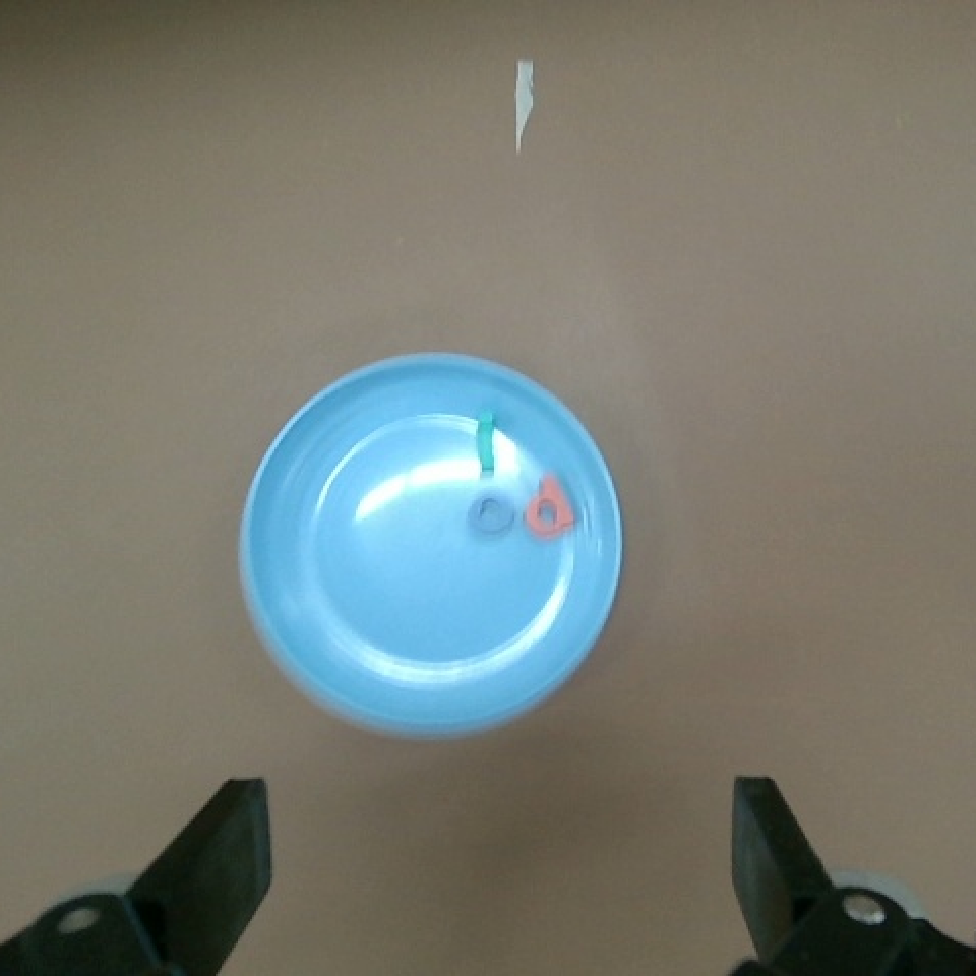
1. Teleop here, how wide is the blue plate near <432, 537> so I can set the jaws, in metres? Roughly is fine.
0.20 m
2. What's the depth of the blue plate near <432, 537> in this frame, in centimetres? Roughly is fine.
44 cm
